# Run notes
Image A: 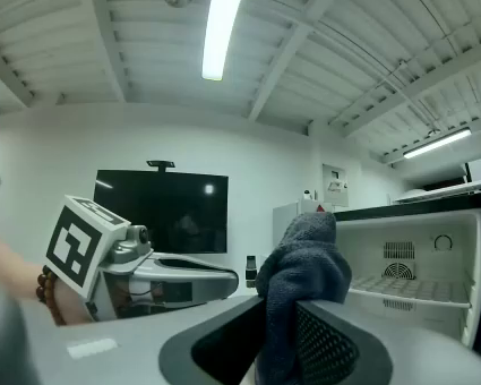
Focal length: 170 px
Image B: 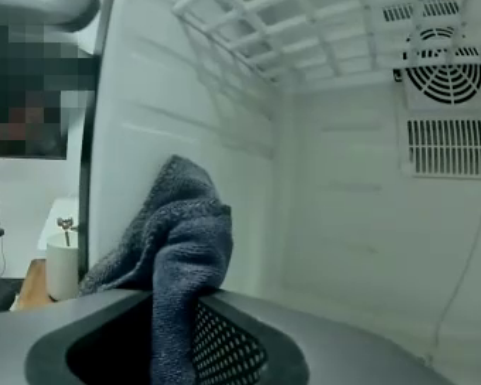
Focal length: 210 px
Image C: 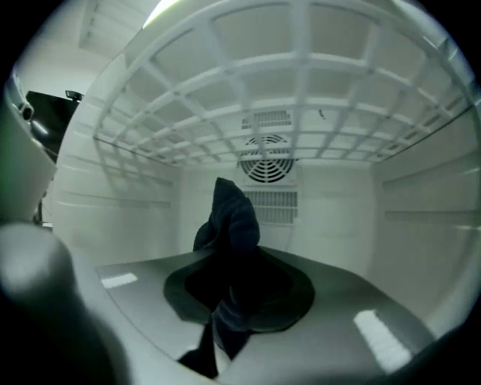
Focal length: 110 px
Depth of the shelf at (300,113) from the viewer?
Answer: 0.2 ft
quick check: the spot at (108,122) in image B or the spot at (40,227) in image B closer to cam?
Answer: The spot at (108,122) in image B
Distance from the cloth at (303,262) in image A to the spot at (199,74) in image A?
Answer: 7.8 ft
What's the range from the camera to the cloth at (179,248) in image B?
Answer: 0.3 ft
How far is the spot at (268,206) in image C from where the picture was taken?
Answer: 0.6 ft
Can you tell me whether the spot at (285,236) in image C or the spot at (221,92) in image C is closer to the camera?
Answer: The spot at (285,236) in image C
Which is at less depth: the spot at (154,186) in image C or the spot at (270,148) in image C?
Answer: The spot at (270,148) in image C
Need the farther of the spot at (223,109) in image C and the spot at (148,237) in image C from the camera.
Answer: The spot at (148,237) in image C
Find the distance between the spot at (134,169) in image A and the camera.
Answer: 6.2 ft
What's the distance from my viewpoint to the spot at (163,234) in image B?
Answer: 0.3 ft
